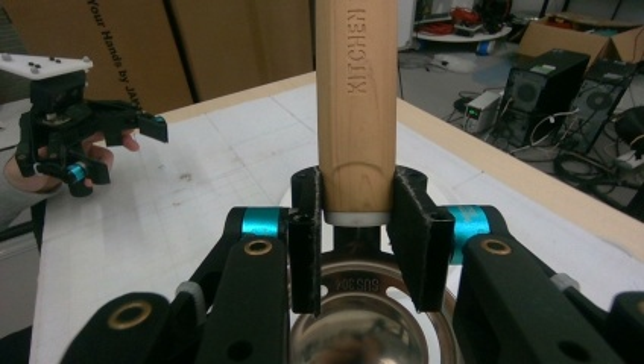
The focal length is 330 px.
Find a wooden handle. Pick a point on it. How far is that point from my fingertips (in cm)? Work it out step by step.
Where the fingertips would meet: pixel (347, 200), depth ~ 11.2 cm
Wooden handle: pixel (356, 29), depth ~ 8.1 cm
Forward = object depth - fingertip depth = 8.1 - 11.2 = -3.1 cm
Right of the fingertips ~ 0.0 cm
Down from the fingertips ~ -4.4 cm
Straight-line distance = sqrt(forward**2 + right**2 + down**2) = sqrt((-3.1)**2 + 0.0**2 + (-4.4)**2) = 5.4 cm
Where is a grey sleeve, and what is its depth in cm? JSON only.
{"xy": [17, 200], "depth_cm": 38.4}
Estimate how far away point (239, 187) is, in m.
0.432
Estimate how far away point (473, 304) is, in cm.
6.4
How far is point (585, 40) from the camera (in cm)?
194.3
